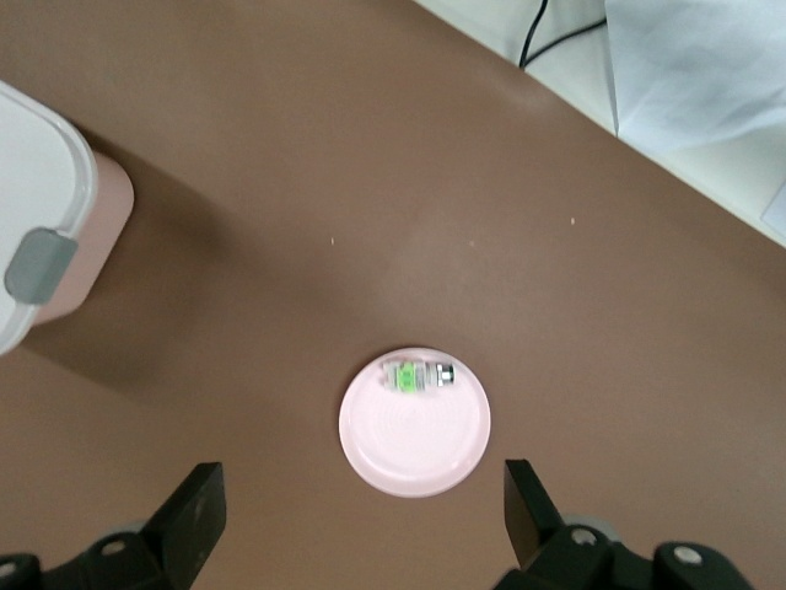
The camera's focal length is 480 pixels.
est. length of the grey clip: 0.069 m.
